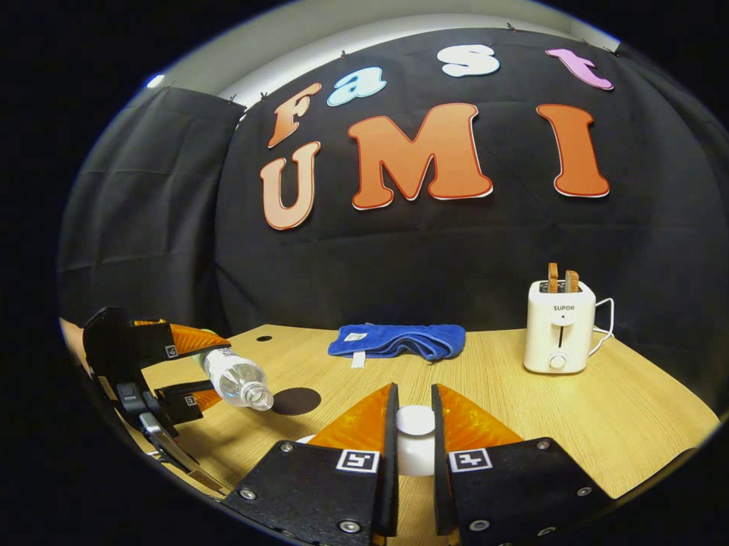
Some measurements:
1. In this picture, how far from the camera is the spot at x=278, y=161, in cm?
around 76.6 cm
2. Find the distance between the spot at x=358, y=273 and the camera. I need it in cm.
around 63.3 cm
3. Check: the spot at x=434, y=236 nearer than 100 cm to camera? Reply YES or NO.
YES
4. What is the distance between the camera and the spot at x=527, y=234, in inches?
around 16.4 in
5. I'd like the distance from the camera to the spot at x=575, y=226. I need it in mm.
around 352 mm
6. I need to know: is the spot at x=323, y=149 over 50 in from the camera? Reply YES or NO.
NO
